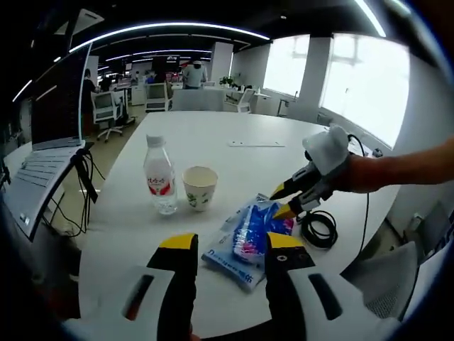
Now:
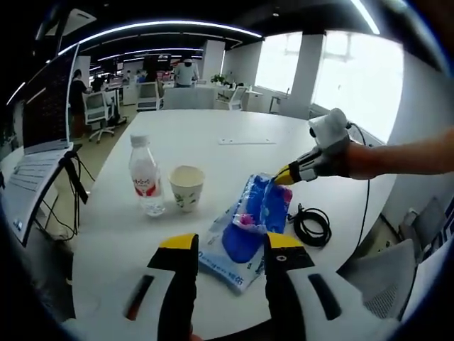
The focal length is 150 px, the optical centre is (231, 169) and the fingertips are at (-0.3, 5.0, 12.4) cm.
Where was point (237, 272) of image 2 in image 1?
[247, 270]
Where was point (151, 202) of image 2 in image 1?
[164, 201]
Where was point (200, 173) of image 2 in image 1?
[213, 174]
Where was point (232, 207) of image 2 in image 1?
[243, 208]
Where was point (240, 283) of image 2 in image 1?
[249, 280]
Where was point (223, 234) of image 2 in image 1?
[234, 234]
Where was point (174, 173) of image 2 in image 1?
[187, 173]
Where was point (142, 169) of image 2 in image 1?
[158, 168]
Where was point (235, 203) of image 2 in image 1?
[246, 204]
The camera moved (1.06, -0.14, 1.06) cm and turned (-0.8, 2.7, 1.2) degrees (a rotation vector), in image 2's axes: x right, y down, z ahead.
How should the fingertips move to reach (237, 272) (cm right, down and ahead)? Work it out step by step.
Match in image 1: (247, 270)
Lens distortion: too large to triangulate
Depth by eye ≈ 20.3 cm
Right of the camera ≈ 1.0 cm
Down from the camera ≈ 16.8 cm
From the fingertips = (right, down, depth) - fingertips = (1.0, 16.8, 20.3) - (-0.3, 5.0, 12.4) = (1.3, 11.8, 7.9) cm
Would the fingertips close on that exact spot? no
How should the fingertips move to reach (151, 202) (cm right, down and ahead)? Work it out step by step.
Match in image 1: (164, 201)
Lens distortion: too large to triangulate
Depth by eye ≈ 25.1 cm
Right of the camera ≈ -15.2 cm
Down from the camera ≈ 6.3 cm
From the fingertips = (right, down, depth) - fingertips = (-15.2, 6.3, 25.1) - (-0.3, 5.0, 12.4) = (-14.9, 1.3, 12.7) cm
Would the fingertips close on that exact spot? no
